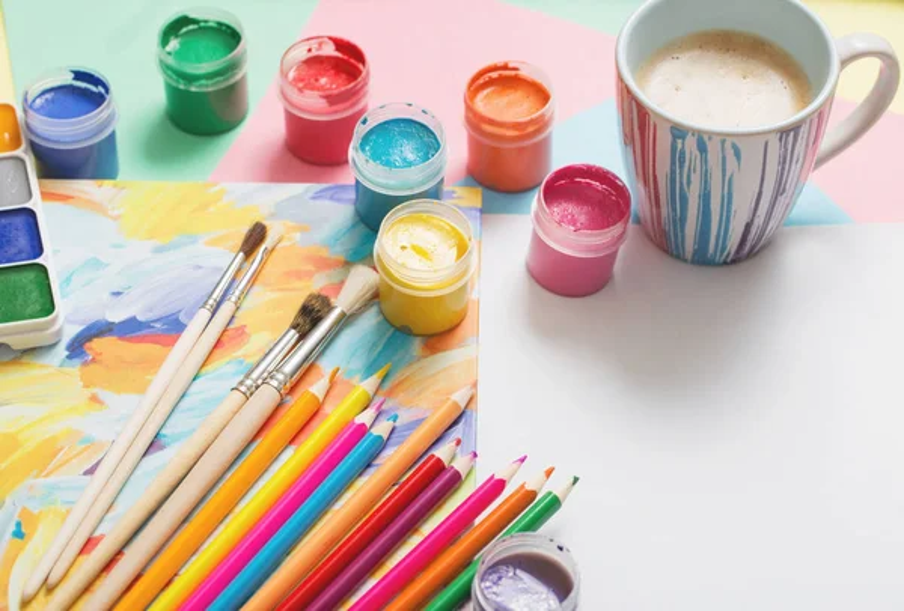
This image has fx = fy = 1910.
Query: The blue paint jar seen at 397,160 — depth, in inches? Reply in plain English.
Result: The blue paint jar seen at 397,160 lies at roughly 27.0 inches from the camera.
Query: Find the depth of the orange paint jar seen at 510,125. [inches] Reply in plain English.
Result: From the viewpoint of this photo, the orange paint jar seen at 510,125 is 27.2 inches away.
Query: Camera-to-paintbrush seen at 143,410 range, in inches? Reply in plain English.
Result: Looking through the camera, the paintbrush seen at 143,410 is about 25.0 inches away.
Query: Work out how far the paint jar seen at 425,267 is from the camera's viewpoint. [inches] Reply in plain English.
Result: The camera sees the paint jar seen at 425,267 at a depth of 25.9 inches.
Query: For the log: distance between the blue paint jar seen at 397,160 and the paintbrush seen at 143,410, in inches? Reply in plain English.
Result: The distance from the blue paint jar seen at 397,160 to the paintbrush seen at 143,410 is 5.1 inches.
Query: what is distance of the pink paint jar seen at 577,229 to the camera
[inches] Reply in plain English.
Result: The z-distance from the camera to the pink paint jar seen at 577,229 is 26.2 inches.
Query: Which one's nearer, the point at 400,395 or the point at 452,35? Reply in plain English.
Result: Of the point at 452,35 and the point at 400,395, the one nearer the lens is the point at 400,395.
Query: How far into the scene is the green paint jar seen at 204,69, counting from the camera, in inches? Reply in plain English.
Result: The scene depth at the green paint jar seen at 204,69 is 27.8 inches.
